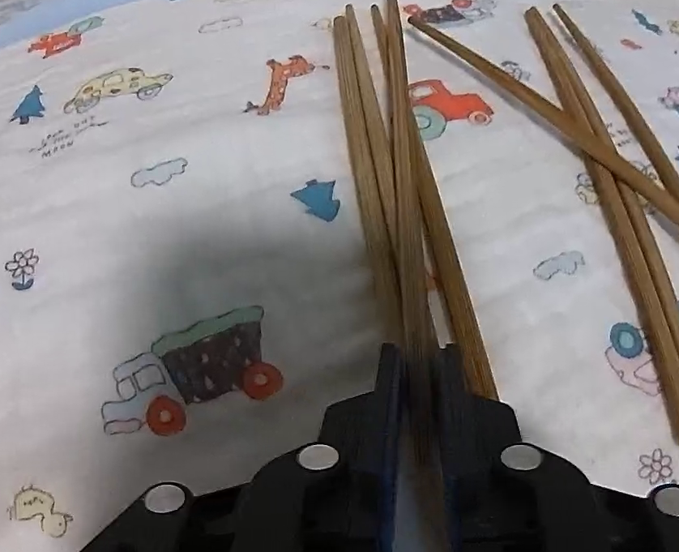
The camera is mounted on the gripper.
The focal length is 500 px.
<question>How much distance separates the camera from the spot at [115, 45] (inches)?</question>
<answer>8.4 in</answer>
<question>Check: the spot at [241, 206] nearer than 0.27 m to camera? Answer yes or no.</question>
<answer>yes</answer>
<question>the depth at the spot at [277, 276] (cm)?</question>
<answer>15.1 cm</answer>
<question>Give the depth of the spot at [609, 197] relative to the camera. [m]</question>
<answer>0.169 m</answer>
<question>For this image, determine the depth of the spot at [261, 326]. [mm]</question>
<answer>142 mm</answer>
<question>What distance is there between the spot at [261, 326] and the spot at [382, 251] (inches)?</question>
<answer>1.7 in</answer>
